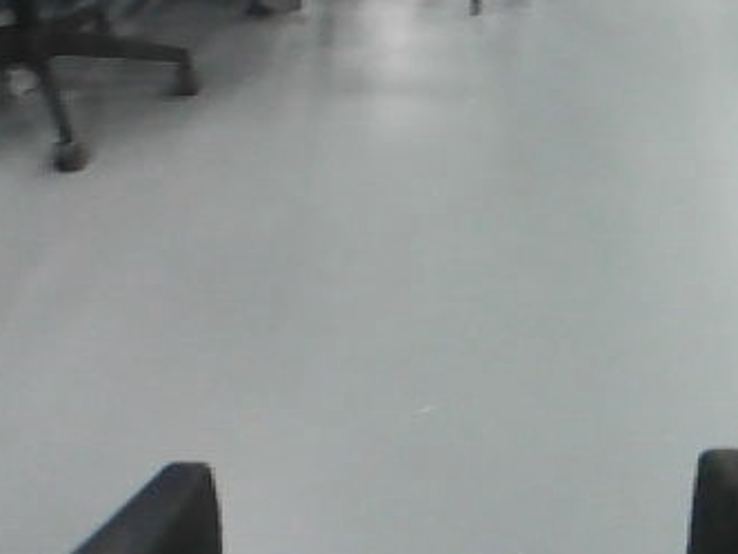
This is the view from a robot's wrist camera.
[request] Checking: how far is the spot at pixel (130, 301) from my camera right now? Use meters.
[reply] 1.848 m, roughly.
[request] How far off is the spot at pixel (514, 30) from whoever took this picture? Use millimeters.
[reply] 2689 mm from the camera.
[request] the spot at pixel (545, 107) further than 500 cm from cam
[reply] No
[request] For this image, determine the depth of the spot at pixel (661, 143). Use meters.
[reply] About 2.174 m from the camera.
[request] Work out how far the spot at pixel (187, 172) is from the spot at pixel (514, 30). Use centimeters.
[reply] approx 96.1 cm
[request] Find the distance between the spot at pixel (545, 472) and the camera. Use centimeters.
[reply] I'd estimate 143.7 cm.
